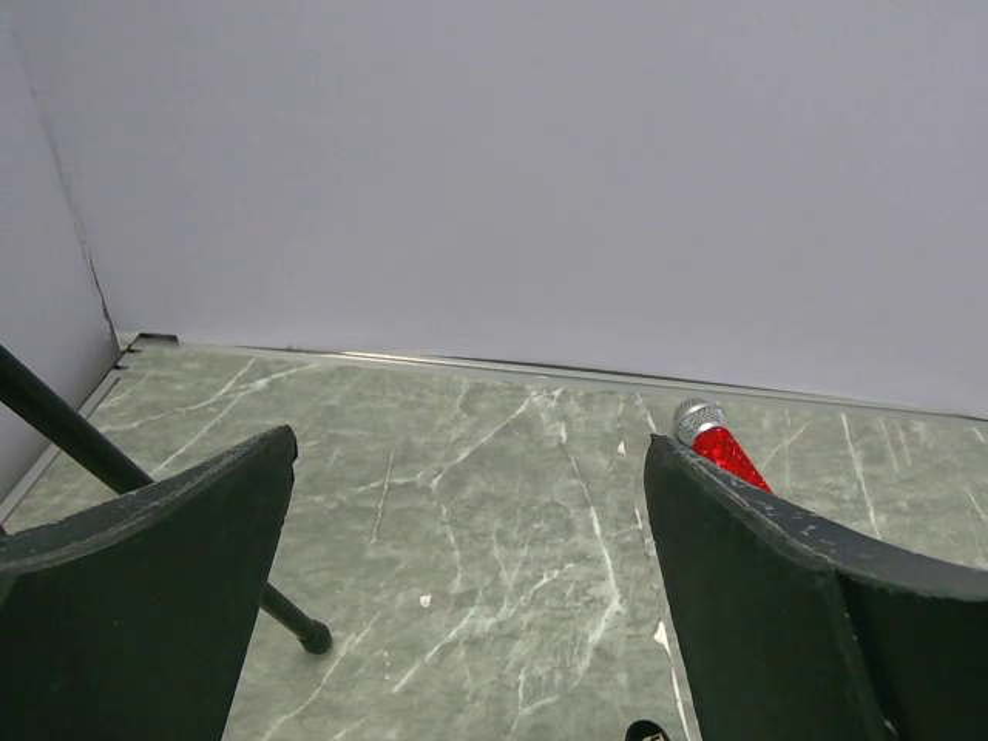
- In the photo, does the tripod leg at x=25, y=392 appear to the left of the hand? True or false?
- True
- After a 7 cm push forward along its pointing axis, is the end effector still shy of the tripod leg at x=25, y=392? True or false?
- False
